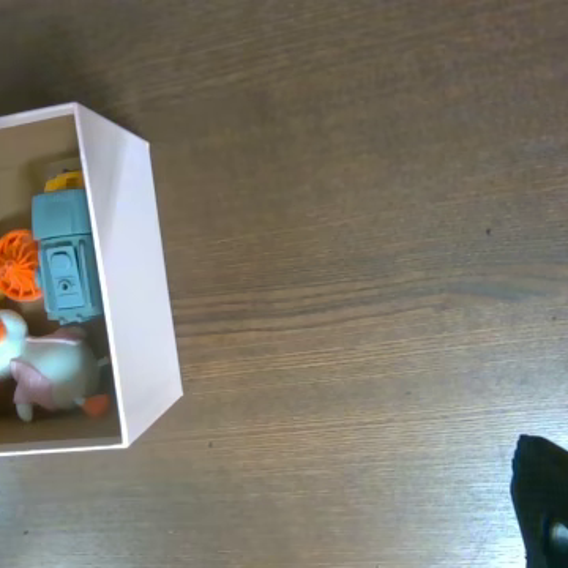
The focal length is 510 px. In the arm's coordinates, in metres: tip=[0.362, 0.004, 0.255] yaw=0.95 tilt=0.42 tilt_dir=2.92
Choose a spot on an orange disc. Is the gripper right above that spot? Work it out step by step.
Orange disc: at (16, 251)
Spot straight below the gripper: (306, 317)
Offset right in the image ≈ -0.204 m
Offset up in the image ≈ 0.045 m
Image right, in the arm's axes = (cos(yaw), sin(yaw)) = (cos(0.95), sin(0.95)) = (0.582, 0.813)
Image up, in the arm's axes = (-sin(yaw), cos(yaw)) = (-0.813, 0.582)
Move = offset right × image right + offset up × image up = -0.204 × (0.582, 0.813) + 0.045 × (-0.813, 0.582) = (-0.155, -0.140) m
Goal = tip + move = (0.362, 0.004) + (-0.155, -0.140) = (0.207, -0.136) m
Length of the move = √((-0.155)² + (-0.140)²) = 0.209 m
Lined up (within 0.02 m)? 0.209 ≥ 0.02, so no
